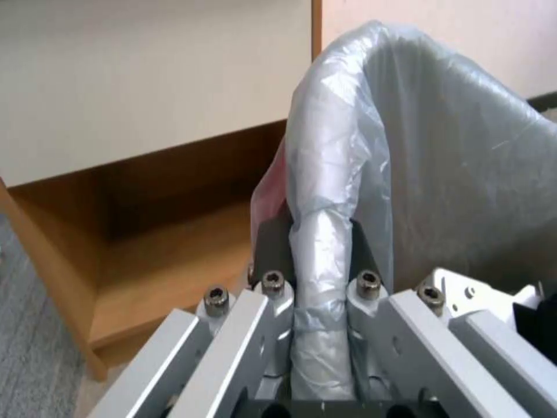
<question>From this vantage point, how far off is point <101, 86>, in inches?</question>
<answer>Around 11 inches.</answer>
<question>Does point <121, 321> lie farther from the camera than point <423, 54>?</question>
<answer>Yes.</answer>
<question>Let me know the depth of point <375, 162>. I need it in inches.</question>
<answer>Around 5 inches.</answer>
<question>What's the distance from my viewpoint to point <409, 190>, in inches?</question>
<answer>Around 6 inches.</answer>
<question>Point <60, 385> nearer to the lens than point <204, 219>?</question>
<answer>Yes.</answer>
